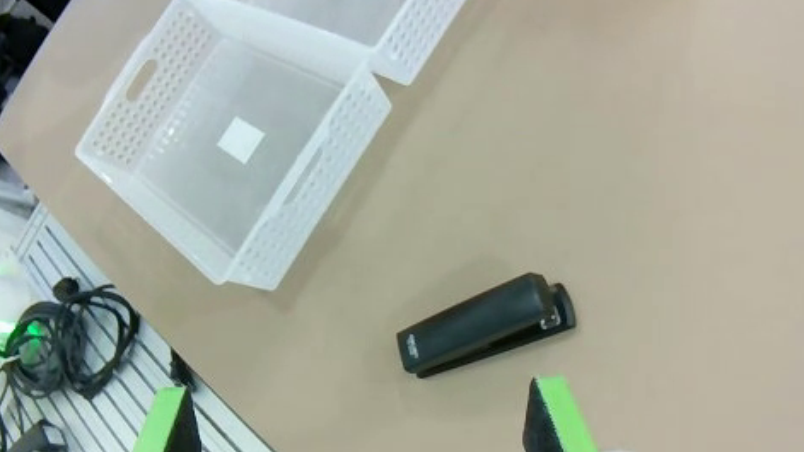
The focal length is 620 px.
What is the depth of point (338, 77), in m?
0.55
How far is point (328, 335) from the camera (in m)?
0.49
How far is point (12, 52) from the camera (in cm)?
293.4
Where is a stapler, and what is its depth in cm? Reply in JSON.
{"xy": [485, 324], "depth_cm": 38.3}
